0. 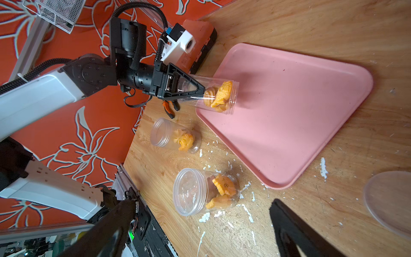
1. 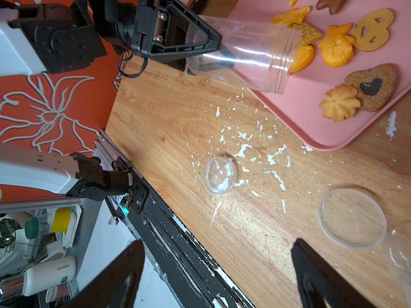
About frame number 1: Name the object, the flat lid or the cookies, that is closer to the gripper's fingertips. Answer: the flat lid
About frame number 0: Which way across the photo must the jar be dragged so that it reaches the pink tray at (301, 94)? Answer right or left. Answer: right
